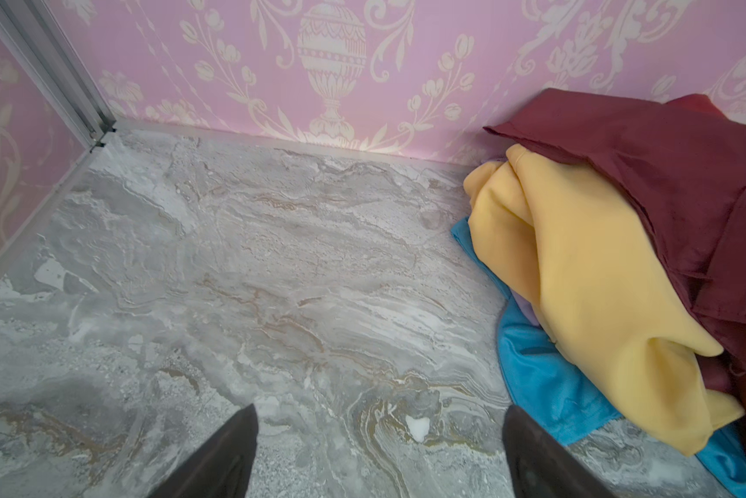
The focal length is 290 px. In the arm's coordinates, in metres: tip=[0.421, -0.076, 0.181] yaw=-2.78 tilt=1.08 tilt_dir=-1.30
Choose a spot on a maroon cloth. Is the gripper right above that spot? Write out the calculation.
Maroon cloth: pixel (705, 174)
Where the gripper would land: (341, 453)
Error right in the picture ≈ 0.330 m
Error up in the picture ≈ 0.209 m
Picture right, in the arm's axes = (cos(yaw), sin(yaw)) = (cos(-2.78), sin(-2.78)) = (-0.935, -0.354)
Picture up, in the arm's axes = (-sin(yaw), cos(yaw)) = (0.354, -0.935)
Move = error right × picture right + error up × picture up = 0.330 × (-0.935, -0.354) + 0.209 × (0.354, -0.935) = (-0.235, -0.312) m
Goal = tip + move = (0.421, -0.076) + (-0.235, -0.312) = (0.186, -0.388) m
Distance to move = √((-0.235)² + (-0.312)²) = 0.391 m
Lined up (within 0.02 m)? 0.391 ≥ 0.02, so no
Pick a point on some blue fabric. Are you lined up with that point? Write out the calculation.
Blue fabric: pixel (549, 387)
Where the gripper would land: (341, 453)
Error right in the picture ≈ 0.191 m
Error up in the picture ≈ 0.048 m
Picture right, in the arm's axes = (cos(yaw), sin(yaw)) = (cos(-2.78), sin(-2.78)) = (-0.935, -0.354)
Picture up, in the arm's axes = (-sin(yaw), cos(yaw)) = (0.354, -0.935)
Move = error right × picture right + error up × picture up = 0.191 × (-0.935, -0.354) + 0.048 × (0.354, -0.935) = (-0.162, -0.112) m
Goal = tip + move = (0.421, -0.076) + (-0.162, -0.112) = (0.259, -0.188) m
Distance to move = √((-0.162)² + (-0.112)²) = 0.197 m
Lined up (within 0.02 m)? 0.197 ≥ 0.02, so no
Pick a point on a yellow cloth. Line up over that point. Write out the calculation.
Yellow cloth: pixel (561, 239)
Where the gripper would land: (341, 453)
Error right in the picture ≈ 0.166 m
Error up in the picture ≈ 0.135 m
Picture right, in the arm's axes = (cos(yaw), sin(yaw)) = (cos(-2.78), sin(-2.78)) = (-0.935, -0.354)
Picture up, in the arm's axes = (-sin(yaw), cos(yaw)) = (0.354, -0.935)
Move = error right × picture right + error up × picture up = 0.166 × (-0.935, -0.354) + 0.135 × (0.354, -0.935) = (-0.107, -0.185) m
Goal = tip + move = (0.421, -0.076) + (-0.107, -0.185) = (0.314, -0.261) m
Distance to move = √((-0.107)² + (-0.185)²) = 0.214 m
Already lined up (within 0.02 m)? 0.214 ≥ 0.02, so no
